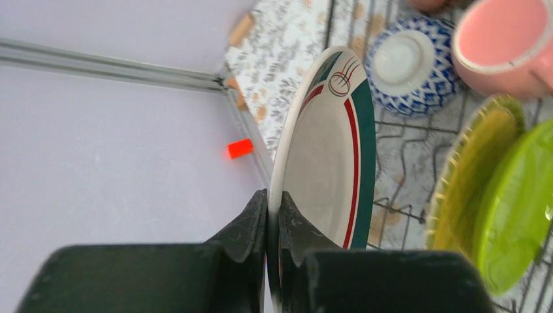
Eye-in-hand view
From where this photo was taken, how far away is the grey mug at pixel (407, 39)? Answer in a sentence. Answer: I can't answer that: there isn't a grey mug in the photo.
I'm checking: the spot at (174, 201) further than 30 cm from the camera? Answer yes or no. Answer: yes
Say how far the bowl at pixel (407, 65) is from the spot at (517, 70). Tell me briefly. Answer: Straight line: 10.7 cm.
Along the viewing direction, how far away is the spot at (147, 30)? Tell me briefly. Answer: Approximately 51.5 cm.
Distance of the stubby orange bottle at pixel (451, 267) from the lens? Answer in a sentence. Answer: I can't answer that: there isn't a stubby orange bottle in the photo.
Which object, the spot at (81, 217) or the white plate at pixel (327, 150), has more distance to the camera? Tell me briefly. Answer: The farther one is the spot at (81, 217).
